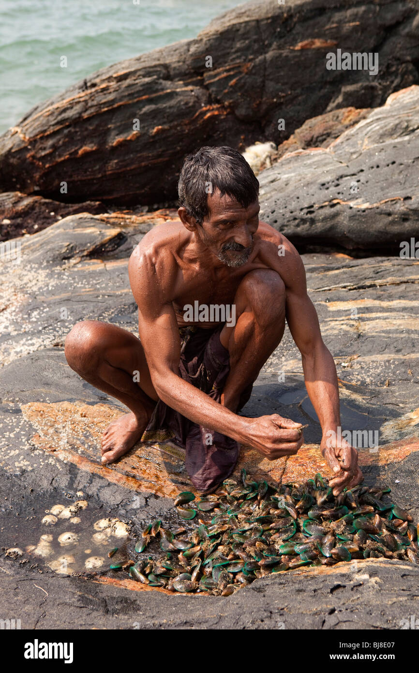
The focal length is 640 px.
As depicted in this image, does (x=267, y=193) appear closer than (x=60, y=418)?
No

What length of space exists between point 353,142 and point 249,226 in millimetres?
4648

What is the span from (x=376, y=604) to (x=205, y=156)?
2.14 metres

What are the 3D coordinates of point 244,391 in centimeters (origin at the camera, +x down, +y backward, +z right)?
(34, -391, 22)

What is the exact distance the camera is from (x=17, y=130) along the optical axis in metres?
9.55

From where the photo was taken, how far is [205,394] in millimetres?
3238

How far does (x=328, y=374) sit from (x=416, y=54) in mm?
7769

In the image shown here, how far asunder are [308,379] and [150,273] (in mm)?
1044

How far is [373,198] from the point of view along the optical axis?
650 cm

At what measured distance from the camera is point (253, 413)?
4203 mm

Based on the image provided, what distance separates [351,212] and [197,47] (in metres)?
4.31

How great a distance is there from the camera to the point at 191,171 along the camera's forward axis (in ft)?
10.3

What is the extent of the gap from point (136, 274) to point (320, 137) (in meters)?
6.57

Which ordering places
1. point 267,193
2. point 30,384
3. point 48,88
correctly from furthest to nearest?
point 48,88 > point 267,193 > point 30,384

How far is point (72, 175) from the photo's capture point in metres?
9.62

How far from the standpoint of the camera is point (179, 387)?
331cm

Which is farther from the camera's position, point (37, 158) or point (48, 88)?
point (48, 88)

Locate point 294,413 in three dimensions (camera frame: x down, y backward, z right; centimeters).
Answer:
(51, -421, 56)

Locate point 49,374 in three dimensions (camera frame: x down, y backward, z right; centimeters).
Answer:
(29, -474, -119)

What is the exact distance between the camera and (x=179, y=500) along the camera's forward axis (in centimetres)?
356

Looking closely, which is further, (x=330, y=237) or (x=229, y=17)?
(x=229, y=17)

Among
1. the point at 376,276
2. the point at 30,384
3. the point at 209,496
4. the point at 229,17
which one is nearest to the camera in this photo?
the point at 209,496

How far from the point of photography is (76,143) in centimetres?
934
